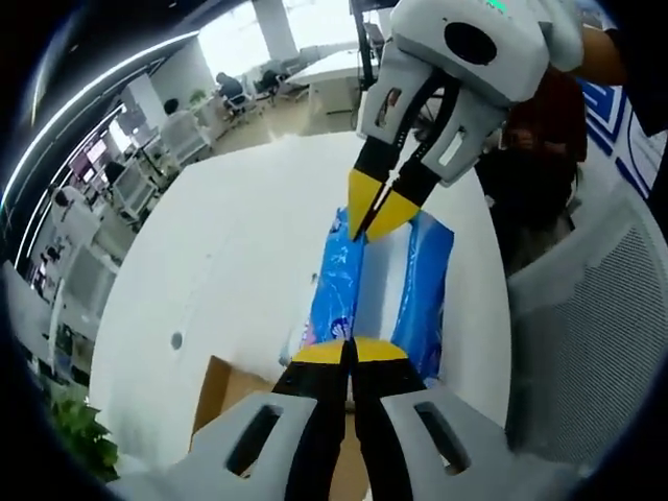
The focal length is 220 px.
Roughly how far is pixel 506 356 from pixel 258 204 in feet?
1.940

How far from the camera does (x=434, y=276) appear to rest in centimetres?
13.4

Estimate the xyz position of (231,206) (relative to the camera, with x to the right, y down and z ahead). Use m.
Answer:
(-0.303, -0.098, 0.535)

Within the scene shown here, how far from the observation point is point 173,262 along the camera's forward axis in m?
0.463

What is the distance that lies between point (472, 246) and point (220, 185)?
710 mm

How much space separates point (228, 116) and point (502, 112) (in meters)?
4.301

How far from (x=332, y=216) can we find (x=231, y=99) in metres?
3.835

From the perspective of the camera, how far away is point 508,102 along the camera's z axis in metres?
0.071

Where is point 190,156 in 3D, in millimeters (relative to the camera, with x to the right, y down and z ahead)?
(-1747, -984, 1936)

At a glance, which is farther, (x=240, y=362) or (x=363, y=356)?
(x=240, y=362)

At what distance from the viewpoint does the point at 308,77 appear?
61.95 inches

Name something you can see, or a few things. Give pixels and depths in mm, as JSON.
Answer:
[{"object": "blue soft pack", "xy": [420, 297], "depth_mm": 126}, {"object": "white table", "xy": [235, 235], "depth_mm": 466}, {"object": "shoe box", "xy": [225, 391], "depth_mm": 253}]

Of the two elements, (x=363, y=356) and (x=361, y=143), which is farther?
(x=361, y=143)

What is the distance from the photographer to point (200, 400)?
8.55 inches

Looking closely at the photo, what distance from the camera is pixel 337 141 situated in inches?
24.19

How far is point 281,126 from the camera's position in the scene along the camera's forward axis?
8.396 feet

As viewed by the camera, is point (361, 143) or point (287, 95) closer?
point (361, 143)

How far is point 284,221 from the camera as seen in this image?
0.456 meters
